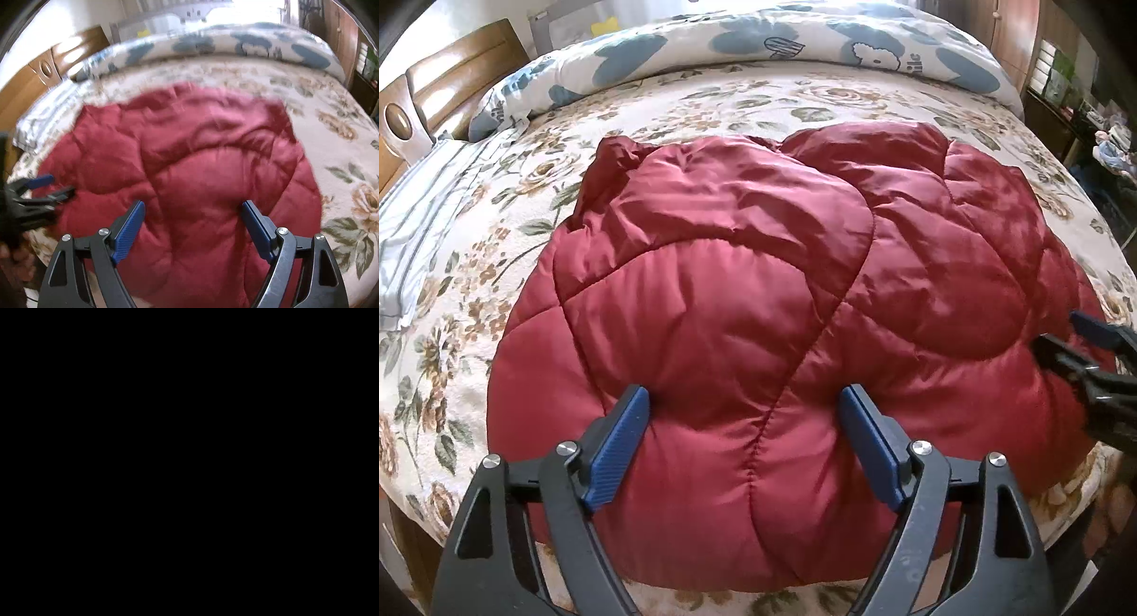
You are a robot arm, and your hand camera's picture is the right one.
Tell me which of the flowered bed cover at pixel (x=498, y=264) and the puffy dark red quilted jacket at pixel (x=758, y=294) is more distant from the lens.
flowered bed cover

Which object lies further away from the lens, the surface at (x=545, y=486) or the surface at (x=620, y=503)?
surface at (x=620, y=503)

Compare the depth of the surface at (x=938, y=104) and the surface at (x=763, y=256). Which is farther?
surface at (x=938, y=104)

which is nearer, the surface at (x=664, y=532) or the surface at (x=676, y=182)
surface at (x=664, y=532)

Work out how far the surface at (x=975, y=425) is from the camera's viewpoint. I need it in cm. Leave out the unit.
8.2

